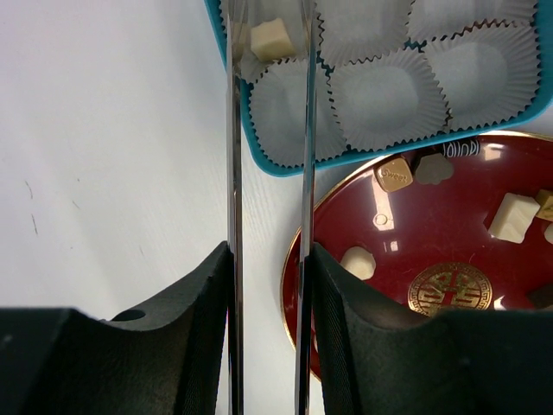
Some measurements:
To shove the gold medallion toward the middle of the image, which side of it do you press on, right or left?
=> Right
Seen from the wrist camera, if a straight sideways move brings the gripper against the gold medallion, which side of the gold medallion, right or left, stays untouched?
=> Right
